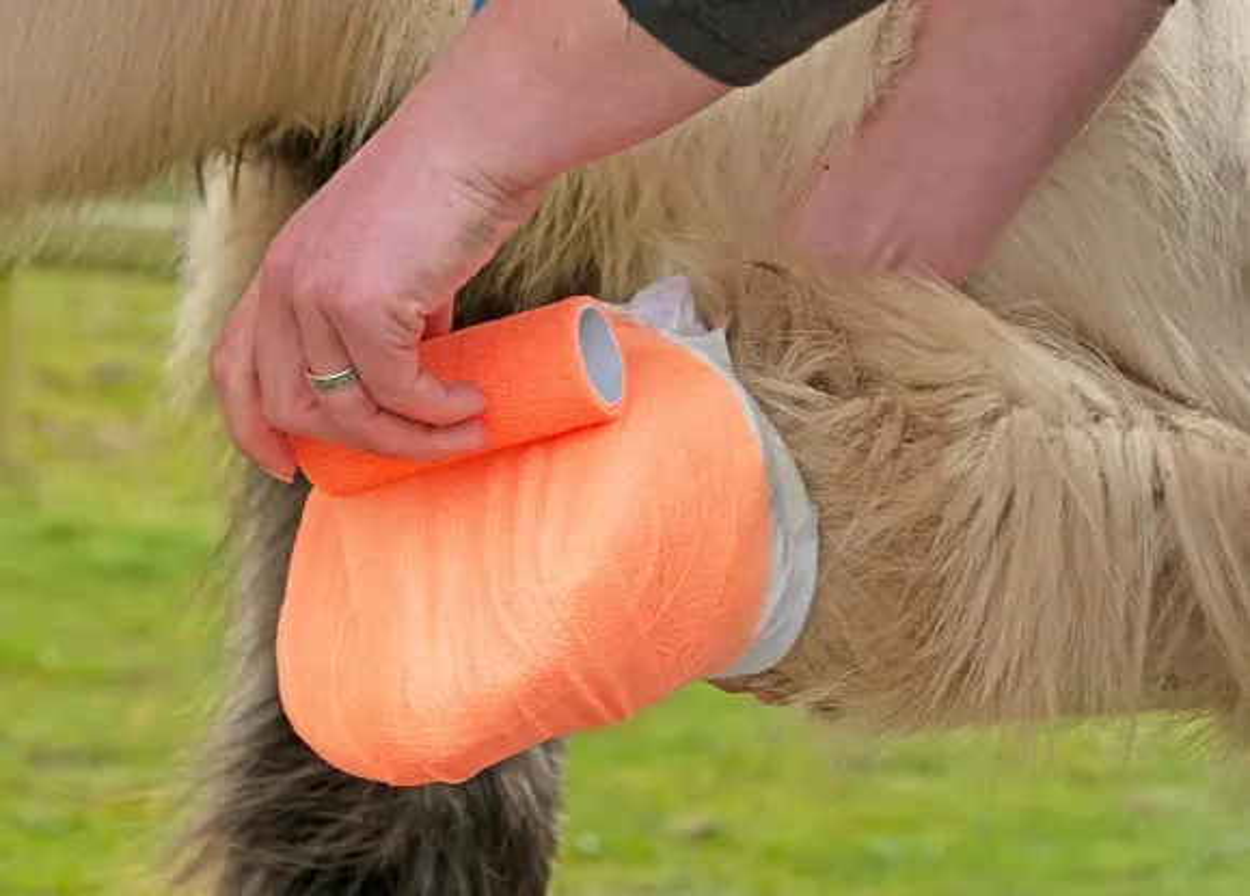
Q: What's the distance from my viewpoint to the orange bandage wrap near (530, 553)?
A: 108.1 cm.
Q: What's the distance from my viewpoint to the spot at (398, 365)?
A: 106.7 cm.
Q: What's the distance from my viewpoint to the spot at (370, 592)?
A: 111.5 cm.
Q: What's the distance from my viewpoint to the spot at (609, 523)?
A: 106.6 cm.
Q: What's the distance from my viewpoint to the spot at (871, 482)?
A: 110.3 cm.
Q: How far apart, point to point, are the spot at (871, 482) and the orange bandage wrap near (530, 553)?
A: 11.3 cm.
